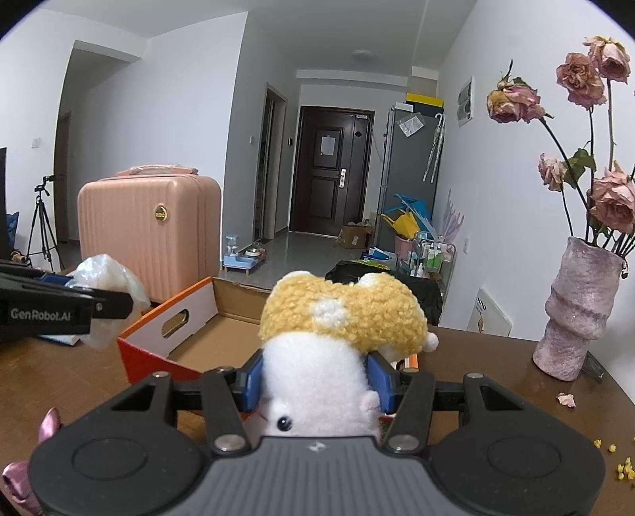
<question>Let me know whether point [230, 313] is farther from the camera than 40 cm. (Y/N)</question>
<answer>Y</answer>
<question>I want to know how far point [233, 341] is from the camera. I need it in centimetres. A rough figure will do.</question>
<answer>Maybe 43 cm.</answer>
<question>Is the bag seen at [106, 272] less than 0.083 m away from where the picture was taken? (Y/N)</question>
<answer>N</answer>
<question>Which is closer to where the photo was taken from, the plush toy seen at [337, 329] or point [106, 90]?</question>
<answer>The plush toy seen at [337, 329], by the look of it.</answer>
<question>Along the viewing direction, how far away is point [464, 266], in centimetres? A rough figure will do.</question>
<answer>Maybe 162 cm.</answer>
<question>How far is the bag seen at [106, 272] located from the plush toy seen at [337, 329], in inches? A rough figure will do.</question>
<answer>Just about 6 in.</answer>
